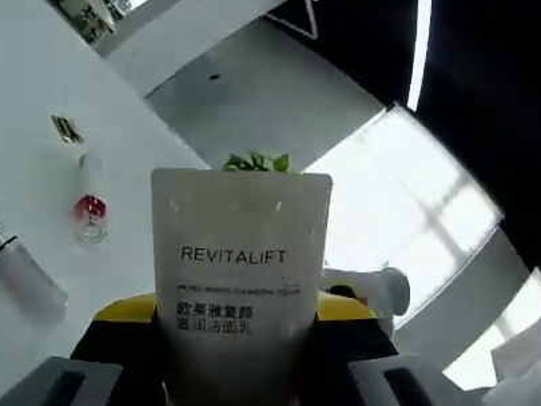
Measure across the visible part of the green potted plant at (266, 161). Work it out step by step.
Actual span ≈ 28.9 cm
Endpoints: (226, 160), (289, 163)
Span in pixels = √((289 - 226)² + (163 - 160)²) = 63 px
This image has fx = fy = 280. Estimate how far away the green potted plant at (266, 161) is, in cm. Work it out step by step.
Distance = focal length × actual span / span in pixels = 280 × 28.9 / 63 = 128.4 cm
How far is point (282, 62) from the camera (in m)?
3.402
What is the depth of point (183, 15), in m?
2.538
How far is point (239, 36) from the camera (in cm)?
380.1
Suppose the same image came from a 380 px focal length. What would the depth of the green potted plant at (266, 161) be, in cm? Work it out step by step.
Distance = focal length × actual span / span in pixels = 380 × 28.9 / 63 = 174.3 cm
